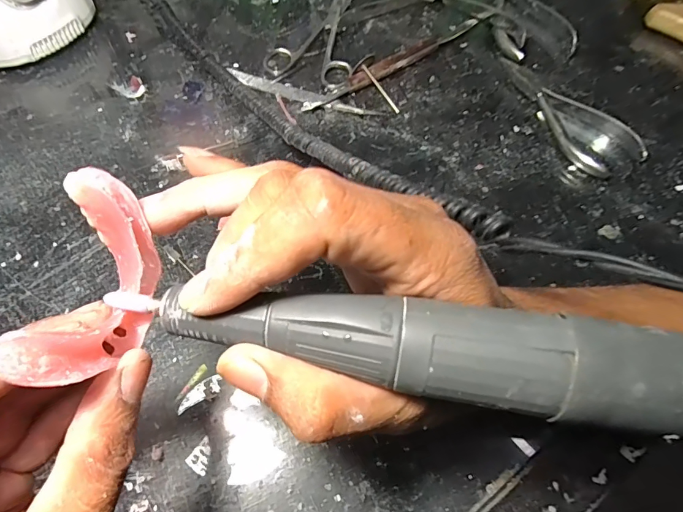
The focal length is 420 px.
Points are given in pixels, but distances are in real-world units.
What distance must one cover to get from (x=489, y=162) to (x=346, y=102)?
11.4 centimetres

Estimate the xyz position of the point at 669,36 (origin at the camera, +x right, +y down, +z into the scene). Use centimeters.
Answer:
(26.2, -17.7, 39.7)

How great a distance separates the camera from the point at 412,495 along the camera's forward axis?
0.206m

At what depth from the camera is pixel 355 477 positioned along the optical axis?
209 mm

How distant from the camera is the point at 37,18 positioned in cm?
31.3

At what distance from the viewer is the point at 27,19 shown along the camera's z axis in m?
0.309

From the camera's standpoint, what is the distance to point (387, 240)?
0.108 m

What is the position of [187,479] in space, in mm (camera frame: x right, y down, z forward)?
(-78, 113, 196)

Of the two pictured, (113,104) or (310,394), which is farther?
(113,104)

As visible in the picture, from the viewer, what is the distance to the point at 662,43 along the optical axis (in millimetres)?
401

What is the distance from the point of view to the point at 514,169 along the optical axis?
0.315m

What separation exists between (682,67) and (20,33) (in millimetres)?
527

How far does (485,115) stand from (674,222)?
14.0 cm

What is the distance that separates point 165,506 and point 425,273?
0.177 meters

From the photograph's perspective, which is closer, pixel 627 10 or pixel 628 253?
pixel 628 253

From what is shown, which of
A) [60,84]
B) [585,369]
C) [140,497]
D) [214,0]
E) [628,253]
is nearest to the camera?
[585,369]

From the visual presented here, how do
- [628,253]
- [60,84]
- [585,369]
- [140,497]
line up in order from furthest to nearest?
[60,84] → [628,253] → [140,497] → [585,369]

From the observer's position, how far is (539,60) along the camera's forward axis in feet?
1.255

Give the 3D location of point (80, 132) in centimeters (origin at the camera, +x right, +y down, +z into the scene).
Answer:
(-19.9, -9.3, 30.2)

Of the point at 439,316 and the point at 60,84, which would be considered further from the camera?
the point at 60,84

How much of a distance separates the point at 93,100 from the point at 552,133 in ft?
1.137

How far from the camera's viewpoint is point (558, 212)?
30.0cm

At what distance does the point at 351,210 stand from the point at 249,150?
22.6 cm
